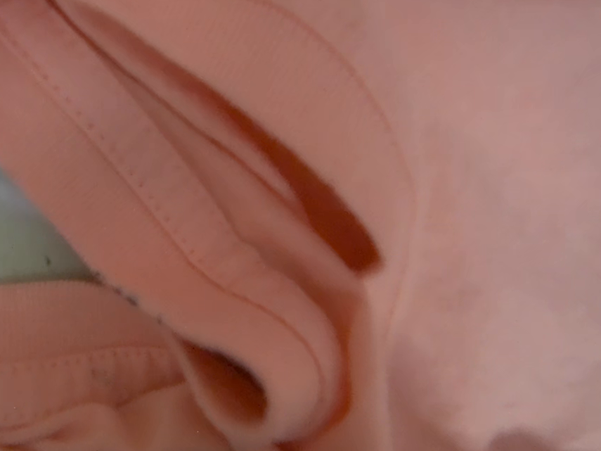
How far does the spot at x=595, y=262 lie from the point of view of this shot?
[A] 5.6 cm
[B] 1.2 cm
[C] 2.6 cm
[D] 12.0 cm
[D]
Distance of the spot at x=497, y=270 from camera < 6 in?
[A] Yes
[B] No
[A]
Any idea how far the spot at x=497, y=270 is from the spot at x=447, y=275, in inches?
0.4 in
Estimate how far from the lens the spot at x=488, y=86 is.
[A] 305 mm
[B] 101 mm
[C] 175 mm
[B]
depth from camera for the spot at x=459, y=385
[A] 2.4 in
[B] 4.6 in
[B]
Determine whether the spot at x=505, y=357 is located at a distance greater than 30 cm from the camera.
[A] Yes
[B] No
[B]
